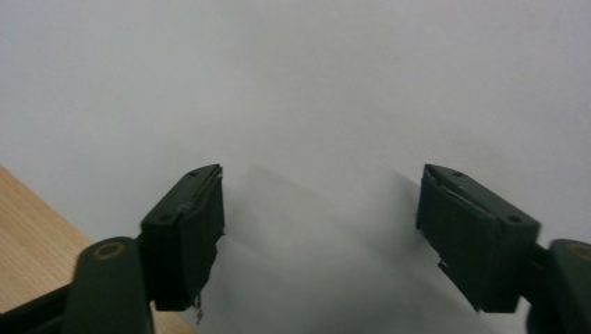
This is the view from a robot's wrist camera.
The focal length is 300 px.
Checking: how far is pixel column 165, row 269 from my camera right now?
68 millimeters
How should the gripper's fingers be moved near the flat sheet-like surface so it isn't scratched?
Slowly, with only light contact.
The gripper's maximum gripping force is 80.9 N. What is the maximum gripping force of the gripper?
The gripper's maximum gripping force is 80.9 N.
How far is the spot at column 35, row 235 from where the picture was taken?
119 millimeters
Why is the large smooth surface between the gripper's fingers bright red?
It isn't red; the surface between the fingers is a plain whitish grey.
Pixel column 165, row 269 is how far from pixel column 365, row 272?
76 millimeters
How far do you reckon pixel column 328, row 157 is from the spot at column 35, row 235?
120 millimeters
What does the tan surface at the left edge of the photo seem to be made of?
It seems to be made of wood, or something with a wood-grain finish.
